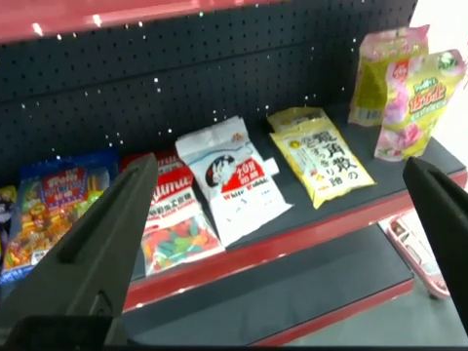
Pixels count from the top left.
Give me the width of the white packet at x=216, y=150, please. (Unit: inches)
I'd estimate 4.9 in.
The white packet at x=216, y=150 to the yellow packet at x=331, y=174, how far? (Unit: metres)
approx 0.220 m
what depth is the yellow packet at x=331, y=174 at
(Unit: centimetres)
The camera is 59.6 cm from the yellow packet at x=331, y=174.
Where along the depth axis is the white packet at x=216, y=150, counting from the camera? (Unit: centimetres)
Roughly 60.0 cm from the viewpoint.
